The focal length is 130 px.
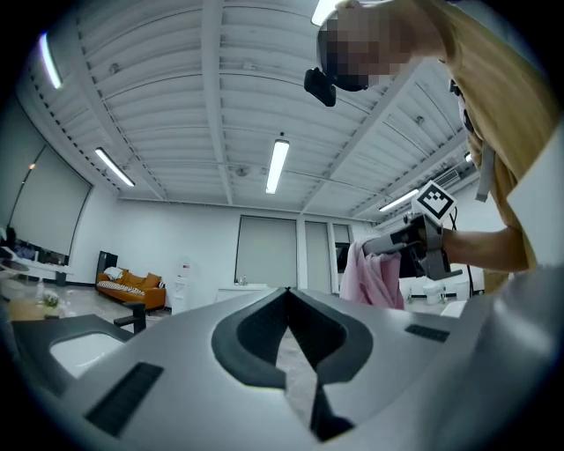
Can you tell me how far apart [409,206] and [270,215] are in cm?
418.9

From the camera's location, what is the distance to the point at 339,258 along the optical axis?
395.2 centimetres

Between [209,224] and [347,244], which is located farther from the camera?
[347,244]

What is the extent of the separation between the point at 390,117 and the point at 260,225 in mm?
3475

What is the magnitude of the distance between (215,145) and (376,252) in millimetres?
2101

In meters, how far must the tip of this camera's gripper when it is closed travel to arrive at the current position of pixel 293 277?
3.48

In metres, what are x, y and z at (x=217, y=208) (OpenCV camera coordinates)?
(-1.812, -0.418, 3.291)

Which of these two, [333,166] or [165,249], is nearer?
[333,166]

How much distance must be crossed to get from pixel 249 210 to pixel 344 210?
2814 mm

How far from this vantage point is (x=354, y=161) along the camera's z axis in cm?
210.3

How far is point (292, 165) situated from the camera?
2.26 meters

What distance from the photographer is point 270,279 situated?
10.318 feet

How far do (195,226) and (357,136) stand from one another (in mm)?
3816

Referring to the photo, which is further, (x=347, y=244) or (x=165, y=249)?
(x=347, y=244)

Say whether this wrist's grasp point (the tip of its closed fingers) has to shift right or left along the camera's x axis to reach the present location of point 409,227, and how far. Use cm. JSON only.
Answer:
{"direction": "right", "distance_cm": 20.4}

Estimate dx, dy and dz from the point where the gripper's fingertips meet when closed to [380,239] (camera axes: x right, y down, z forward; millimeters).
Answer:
(162, -26, 99)

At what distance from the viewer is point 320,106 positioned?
50.09 inches

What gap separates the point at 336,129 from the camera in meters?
1.57

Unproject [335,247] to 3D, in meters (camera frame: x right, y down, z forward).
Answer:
(1.474, 0.712, 3.779)

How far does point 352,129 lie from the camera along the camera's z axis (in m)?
1.54

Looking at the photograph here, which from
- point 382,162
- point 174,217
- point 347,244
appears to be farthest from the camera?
point 347,244

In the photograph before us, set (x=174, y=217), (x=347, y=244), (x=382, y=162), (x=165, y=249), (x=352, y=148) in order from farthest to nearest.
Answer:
(x=347, y=244) → (x=174, y=217) → (x=165, y=249) → (x=382, y=162) → (x=352, y=148)

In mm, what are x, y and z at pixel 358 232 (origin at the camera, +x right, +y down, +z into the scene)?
(2429, 271, 4132)

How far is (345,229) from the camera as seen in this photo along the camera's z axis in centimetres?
424.6

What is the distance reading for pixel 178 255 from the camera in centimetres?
264.4

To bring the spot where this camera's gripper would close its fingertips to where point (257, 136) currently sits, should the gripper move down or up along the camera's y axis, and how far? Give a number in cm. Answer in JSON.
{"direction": "up", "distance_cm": 131.8}

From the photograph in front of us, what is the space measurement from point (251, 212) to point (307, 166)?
1947 millimetres
